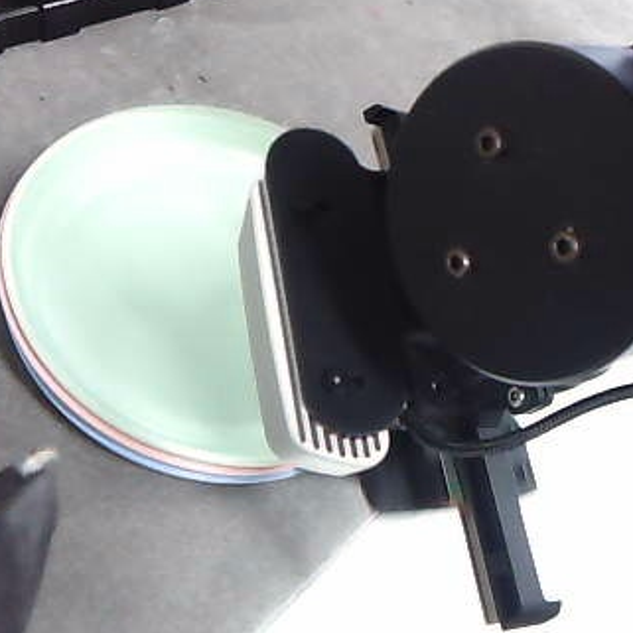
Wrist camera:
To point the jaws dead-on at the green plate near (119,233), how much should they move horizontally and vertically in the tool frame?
It's 12.6 cm to the left and 7.4 cm down in the gripper's frame.
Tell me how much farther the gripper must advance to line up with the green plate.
About 32.1 cm.
